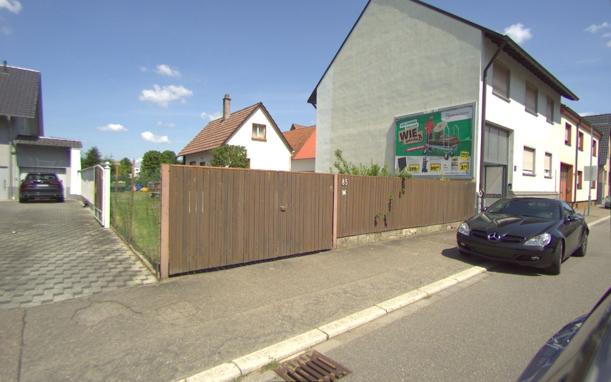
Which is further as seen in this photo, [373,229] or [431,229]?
[431,229]

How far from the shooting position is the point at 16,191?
20.8 m

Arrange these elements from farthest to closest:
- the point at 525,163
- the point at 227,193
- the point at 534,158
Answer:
the point at 534,158, the point at 525,163, the point at 227,193

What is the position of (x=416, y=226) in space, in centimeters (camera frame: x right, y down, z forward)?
(336, 110, 921)

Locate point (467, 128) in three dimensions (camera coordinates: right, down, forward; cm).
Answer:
(650, -221, 1239)

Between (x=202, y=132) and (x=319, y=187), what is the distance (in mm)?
21846

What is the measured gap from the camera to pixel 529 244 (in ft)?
18.2

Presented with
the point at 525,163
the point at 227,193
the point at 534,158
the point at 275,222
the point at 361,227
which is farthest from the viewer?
the point at 534,158

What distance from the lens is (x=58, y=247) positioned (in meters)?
6.41

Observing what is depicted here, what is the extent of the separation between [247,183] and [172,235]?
58.0 inches

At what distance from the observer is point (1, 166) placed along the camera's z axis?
2039 cm

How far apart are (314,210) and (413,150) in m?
9.38

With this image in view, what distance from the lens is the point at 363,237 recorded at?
7.57 meters

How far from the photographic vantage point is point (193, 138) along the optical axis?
2713 cm

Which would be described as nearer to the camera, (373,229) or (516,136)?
(373,229)

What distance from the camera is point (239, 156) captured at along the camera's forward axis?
15.4 metres

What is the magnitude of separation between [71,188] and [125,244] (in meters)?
19.4

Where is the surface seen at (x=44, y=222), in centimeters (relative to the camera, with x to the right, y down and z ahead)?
(-800, 103, 981)

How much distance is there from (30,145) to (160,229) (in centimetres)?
2330

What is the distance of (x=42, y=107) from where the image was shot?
2858 centimetres

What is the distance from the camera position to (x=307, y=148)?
31023mm

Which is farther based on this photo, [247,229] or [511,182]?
[511,182]

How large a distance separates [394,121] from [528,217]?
31.9ft
